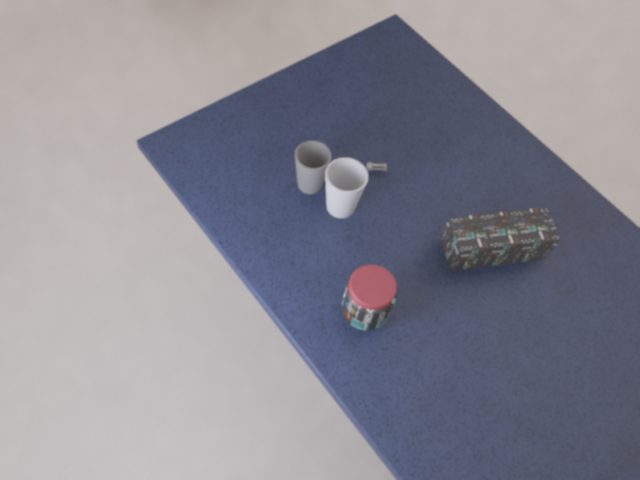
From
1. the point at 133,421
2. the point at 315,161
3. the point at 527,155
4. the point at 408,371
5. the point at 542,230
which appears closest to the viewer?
the point at 408,371

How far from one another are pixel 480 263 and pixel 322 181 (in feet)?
1.109

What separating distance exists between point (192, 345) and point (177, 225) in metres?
0.417

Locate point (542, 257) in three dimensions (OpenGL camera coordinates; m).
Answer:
(0.425, -0.033, -1.210)

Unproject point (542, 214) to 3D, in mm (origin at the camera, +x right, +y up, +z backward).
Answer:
(414, 47, -1180)

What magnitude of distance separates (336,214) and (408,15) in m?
1.722

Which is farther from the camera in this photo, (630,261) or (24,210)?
(24,210)

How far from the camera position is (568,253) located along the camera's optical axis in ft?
4.036

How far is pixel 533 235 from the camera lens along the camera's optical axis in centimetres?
115.4

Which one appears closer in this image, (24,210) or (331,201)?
(331,201)

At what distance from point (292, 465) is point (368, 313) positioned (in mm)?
819

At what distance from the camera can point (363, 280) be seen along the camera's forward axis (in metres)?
1.053

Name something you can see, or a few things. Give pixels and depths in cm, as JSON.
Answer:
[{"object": "box", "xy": [499, 238], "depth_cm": 114.4}]

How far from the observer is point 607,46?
8.709ft

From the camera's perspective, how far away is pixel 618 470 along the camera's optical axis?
3.359 feet

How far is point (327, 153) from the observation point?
1201mm

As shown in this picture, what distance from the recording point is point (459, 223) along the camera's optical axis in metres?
1.154

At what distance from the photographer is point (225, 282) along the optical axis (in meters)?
1.952
